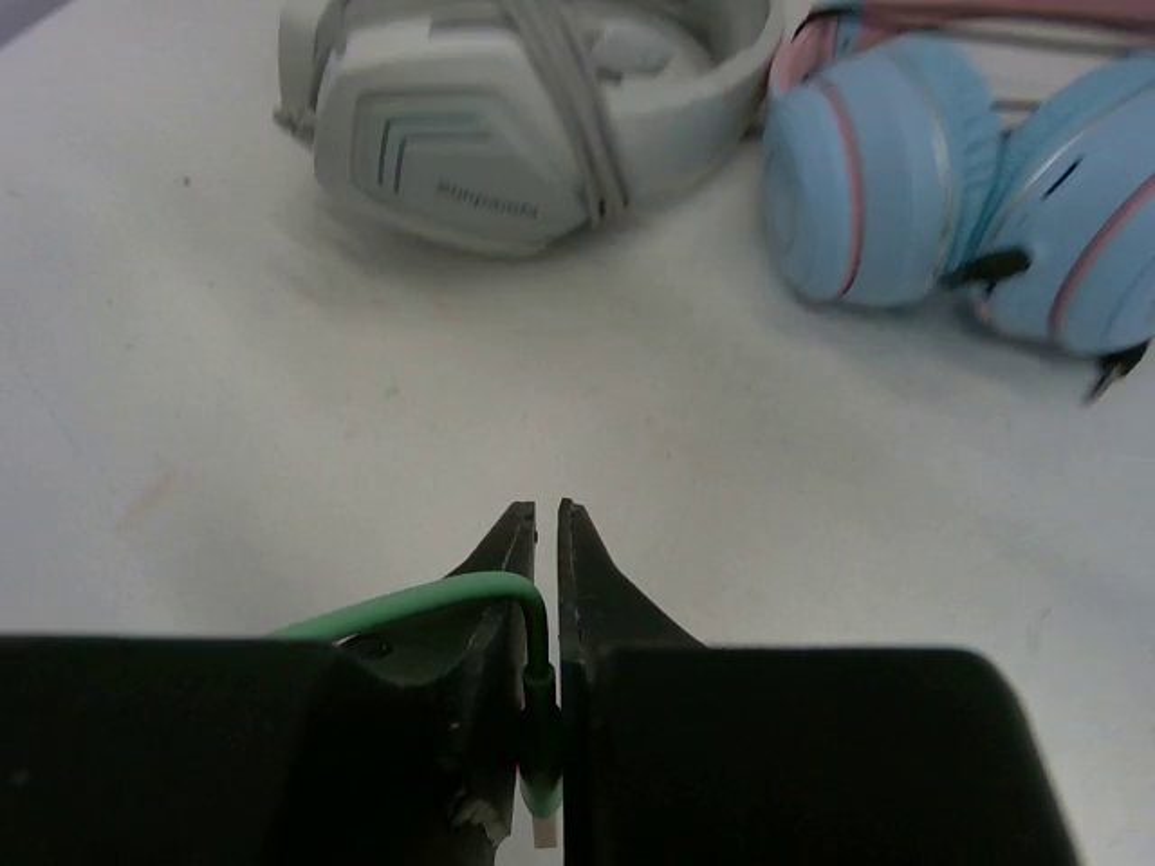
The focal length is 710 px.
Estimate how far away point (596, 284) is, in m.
0.289
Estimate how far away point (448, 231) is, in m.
0.274
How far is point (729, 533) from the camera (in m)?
0.233
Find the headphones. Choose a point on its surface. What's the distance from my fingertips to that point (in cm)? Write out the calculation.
Where the fingertips would meet: at (548, 522), depth ≈ 14.9 cm
Headphones: at (495, 127), depth ≈ 23.4 cm
Ahead = object depth - fingertip depth = 23.4 - 14.9 = 8.5 cm
Right of the fingertips ≈ -2.1 cm
Down from the fingertips ≈ -12.2 cm
Straight-line distance = sqrt(ahead^2 + right^2 + down^2) = sqrt(8.5^2 + (-2.1)^2 + (-12.2)^2) = 15.0 cm
